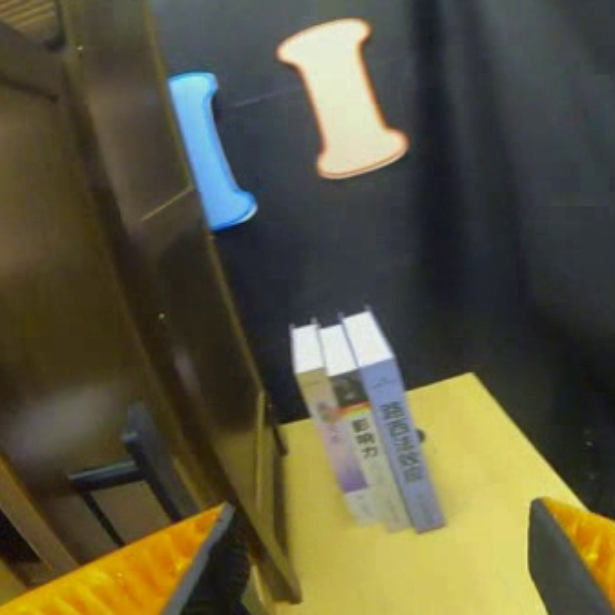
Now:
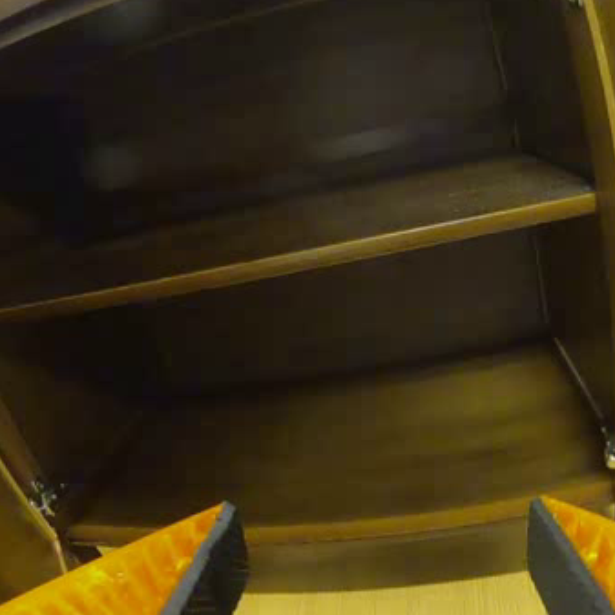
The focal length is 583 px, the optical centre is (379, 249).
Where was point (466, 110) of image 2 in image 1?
hidden
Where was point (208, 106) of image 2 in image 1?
out of view
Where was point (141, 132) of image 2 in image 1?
out of view
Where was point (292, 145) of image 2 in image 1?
hidden
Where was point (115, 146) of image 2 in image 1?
out of view
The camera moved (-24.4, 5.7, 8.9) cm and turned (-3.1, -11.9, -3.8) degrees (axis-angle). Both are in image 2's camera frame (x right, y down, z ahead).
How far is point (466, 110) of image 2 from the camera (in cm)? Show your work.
In image 1: hidden, so can't triangulate
Depth ~ 63.9 cm
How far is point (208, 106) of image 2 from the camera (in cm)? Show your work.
In image 1: out of view, so can't triangulate
Depth ~ 64.3 cm
